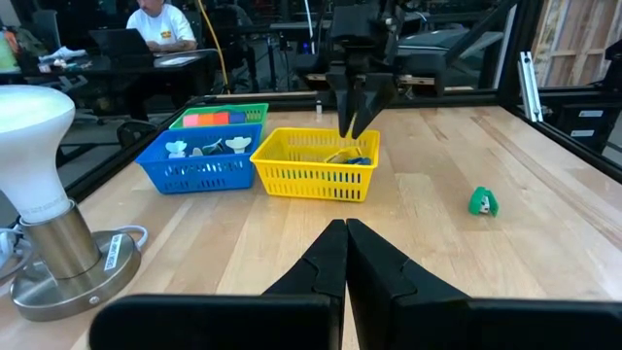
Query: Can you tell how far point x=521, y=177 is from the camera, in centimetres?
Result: Estimated at 41.4 cm.
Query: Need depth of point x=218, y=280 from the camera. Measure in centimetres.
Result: Close to 28.5 cm.
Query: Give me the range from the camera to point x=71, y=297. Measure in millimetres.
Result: I'd estimate 254 mm.
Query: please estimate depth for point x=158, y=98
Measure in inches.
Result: Roughly 95.1 in from the viewpoint.
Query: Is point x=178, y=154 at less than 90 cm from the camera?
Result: yes
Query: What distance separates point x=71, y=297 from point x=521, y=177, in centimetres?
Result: Best guess: 51.0 cm.
